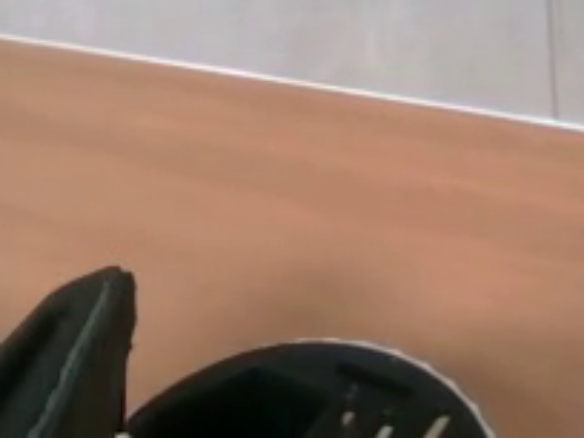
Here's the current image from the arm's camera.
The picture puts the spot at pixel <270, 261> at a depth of 718 mm.
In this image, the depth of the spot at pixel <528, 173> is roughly 702 mm.
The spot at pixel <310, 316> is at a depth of 662 mm.
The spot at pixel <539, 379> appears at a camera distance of 564 mm.
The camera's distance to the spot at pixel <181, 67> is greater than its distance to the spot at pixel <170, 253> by 171 mm.
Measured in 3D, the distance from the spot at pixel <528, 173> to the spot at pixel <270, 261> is 204 mm.
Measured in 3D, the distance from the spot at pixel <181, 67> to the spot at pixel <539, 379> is 502 mm.
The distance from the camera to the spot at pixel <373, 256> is 695 mm.
